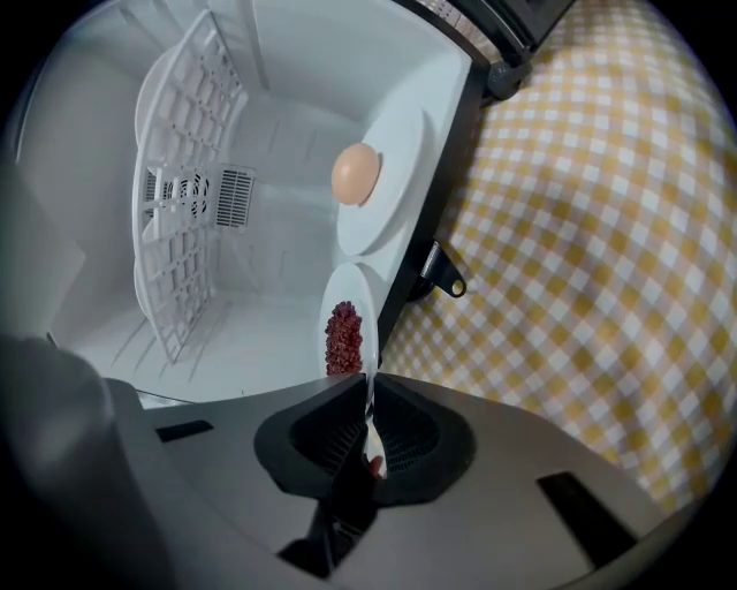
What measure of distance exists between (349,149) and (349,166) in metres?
0.016

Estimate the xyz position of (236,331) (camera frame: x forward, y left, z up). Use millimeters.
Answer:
(216, 195, -62)

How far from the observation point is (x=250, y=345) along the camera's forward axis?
0.683 ft

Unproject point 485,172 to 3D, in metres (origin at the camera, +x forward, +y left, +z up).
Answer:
(0.115, -0.098, 0.099)

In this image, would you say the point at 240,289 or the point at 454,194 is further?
the point at 240,289

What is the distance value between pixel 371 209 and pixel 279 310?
0.806ft

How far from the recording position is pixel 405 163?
101 millimetres

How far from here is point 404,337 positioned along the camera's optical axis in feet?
0.647

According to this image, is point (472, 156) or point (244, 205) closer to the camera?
point (472, 156)

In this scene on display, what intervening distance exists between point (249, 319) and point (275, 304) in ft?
0.196

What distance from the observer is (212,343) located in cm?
18.0

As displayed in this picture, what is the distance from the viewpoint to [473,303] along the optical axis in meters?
0.125

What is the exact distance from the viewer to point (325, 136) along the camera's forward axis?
0.212 metres

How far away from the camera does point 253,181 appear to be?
215mm

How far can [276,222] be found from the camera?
0.257 meters

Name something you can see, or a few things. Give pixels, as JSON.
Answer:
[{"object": "bean plate", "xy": [362, 288]}]

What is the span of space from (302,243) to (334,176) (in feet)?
0.549

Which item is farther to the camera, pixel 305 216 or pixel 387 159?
pixel 305 216
